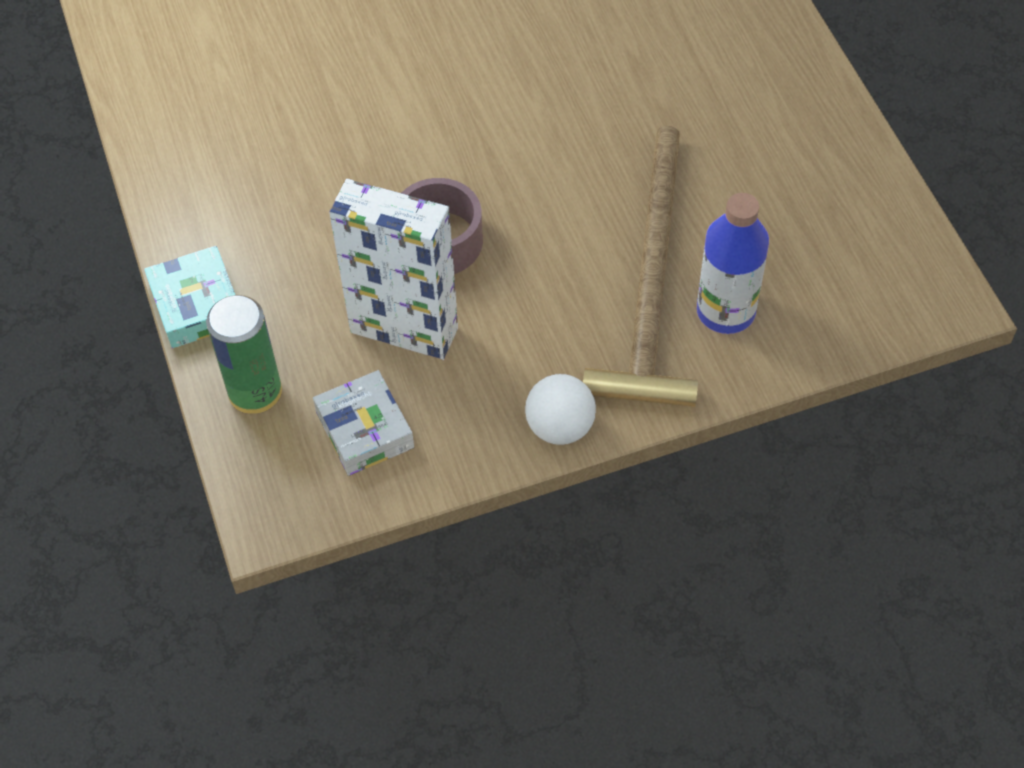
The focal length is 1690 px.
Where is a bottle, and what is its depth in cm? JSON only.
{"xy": [733, 267], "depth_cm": 159.0}
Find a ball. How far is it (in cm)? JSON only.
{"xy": [560, 409], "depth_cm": 156.9}
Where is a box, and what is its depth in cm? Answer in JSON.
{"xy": [188, 293], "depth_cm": 168.6}
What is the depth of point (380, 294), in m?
1.613
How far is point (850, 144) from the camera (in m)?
1.812
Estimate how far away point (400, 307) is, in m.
1.620
